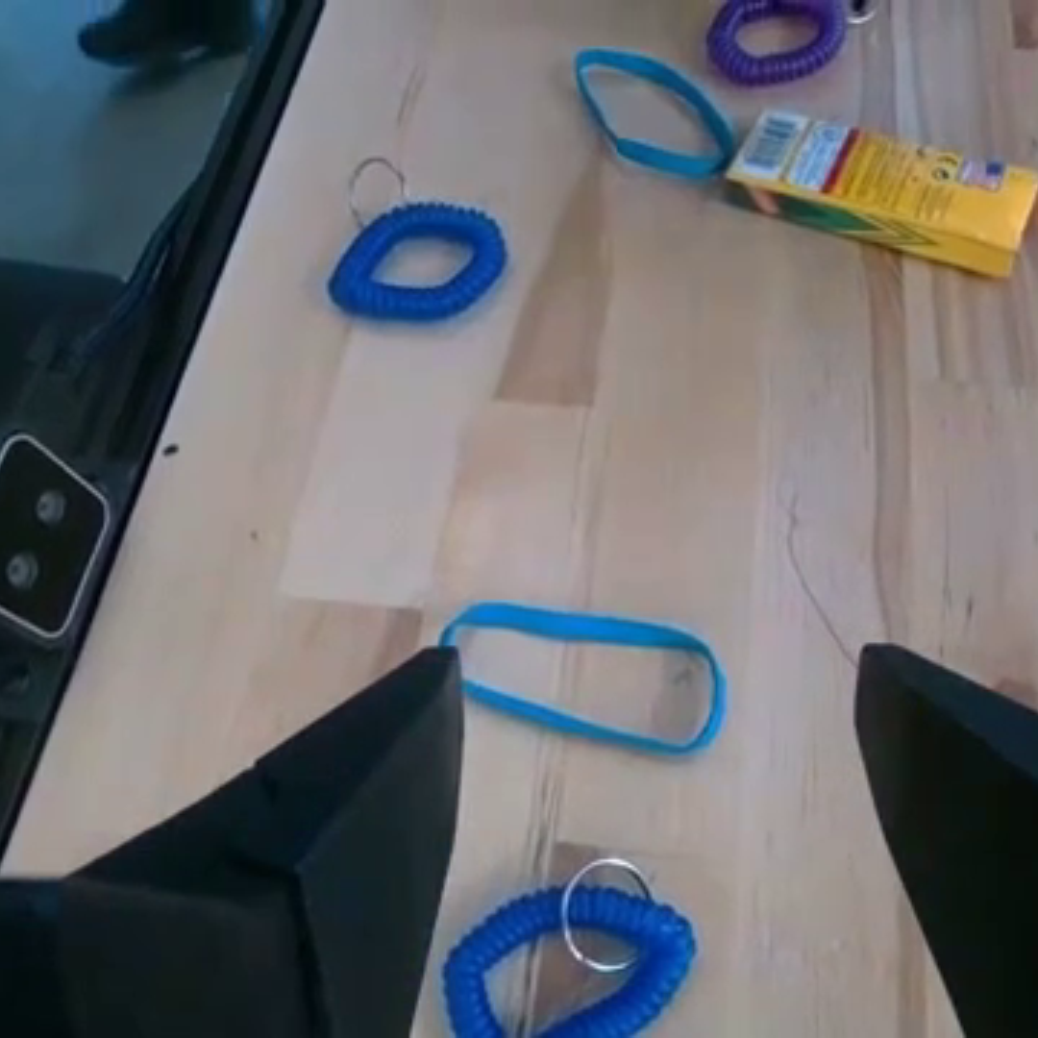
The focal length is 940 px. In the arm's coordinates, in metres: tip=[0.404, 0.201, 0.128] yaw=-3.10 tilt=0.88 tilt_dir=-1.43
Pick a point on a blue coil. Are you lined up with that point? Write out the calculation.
Blue coil: pixel (572, 967)
Where the gripper would land if lowered vertically: (698, 871)
Offset right in the image ~ -0.030 m
Offset up in the image ~ -0.021 m
Image right, in the arm's axes = (cos(yaw), sin(yaw)) = (cos(-3.10), sin(-3.10)) = (-0.999, -0.042)
Image up, in the arm's axes = (-sin(yaw), cos(yaw)) = (0.042, -0.999)
Move = offset right * image right + offset up * image up = -0.030 * (-0.999, -0.042) + (-0.021) * (0.042, -0.999) = (0.029, 0.022) m
Goal = tip + move = (0.404, 0.201) + (0.029, 0.022) = (0.433, 0.223) m
Length of the move = sqrt(0.029**2 + 0.022**2) = 0.036 m
Lined up (within 0.02 m)? 0.036 >= 0.02, so no
